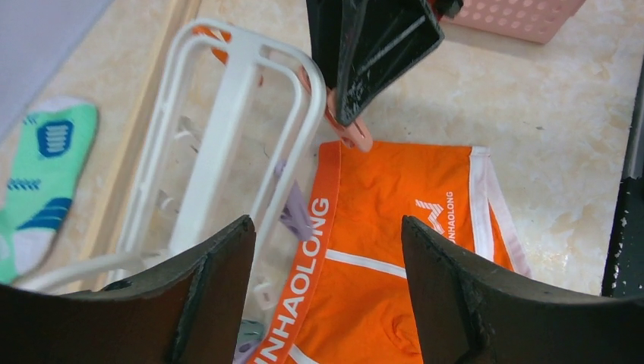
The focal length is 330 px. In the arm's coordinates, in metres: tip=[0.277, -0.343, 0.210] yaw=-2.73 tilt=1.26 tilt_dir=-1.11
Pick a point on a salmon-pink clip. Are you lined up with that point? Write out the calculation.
Salmon-pink clip: pixel (354, 134)
Going straight down, the gripper lands at: (355, 272)
Offset right in the image: about 0.010 m
Offset up in the image: about 0.078 m
Image right, in the arm's axes = (cos(yaw), sin(yaw)) = (cos(-2.73), sin(-2.73)) = (-0.916, -0.400)
Image up, in the arm's axes = (-sin(yaw), cos(yaw)) = (0.400, -0.916)
Move = offset right * image right + offset up * image up = 0.010 * (-0.916, -0.400) + 0.078 * (0.400, -0.916) = (0.022, -0.075) m
Target = tip + move = (0.277, -0.343) + (0.022, -0.075) = (0.299, -0.418) m
Length of the move = sqrt(0.022^2 + (-0.075)^2) = 0.078 m
Lined up (within 0.02 m)? 0.078 >= 0.02, so no
